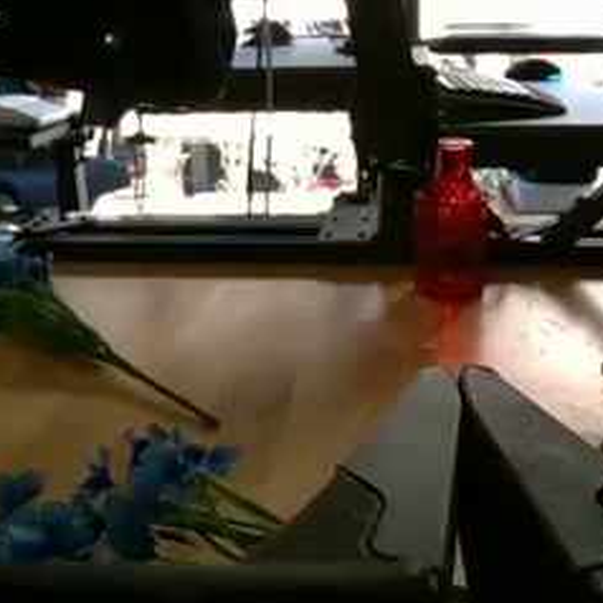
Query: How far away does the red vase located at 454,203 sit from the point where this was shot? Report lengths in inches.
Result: 26.7 inches
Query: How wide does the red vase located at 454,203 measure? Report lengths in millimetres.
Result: 59 millimetres
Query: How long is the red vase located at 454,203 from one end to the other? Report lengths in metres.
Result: 0.136 metres
